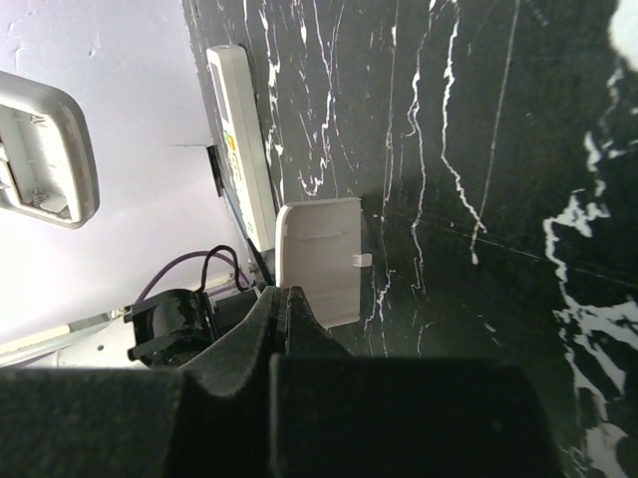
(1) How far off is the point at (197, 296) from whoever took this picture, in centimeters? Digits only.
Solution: 47.0
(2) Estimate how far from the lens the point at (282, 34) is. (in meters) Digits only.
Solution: 0.192
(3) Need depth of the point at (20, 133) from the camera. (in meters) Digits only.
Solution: 0.133
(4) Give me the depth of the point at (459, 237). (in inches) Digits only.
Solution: 4.3
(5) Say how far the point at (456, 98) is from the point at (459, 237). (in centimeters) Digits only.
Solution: 3.3
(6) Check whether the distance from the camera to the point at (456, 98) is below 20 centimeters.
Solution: Yes.
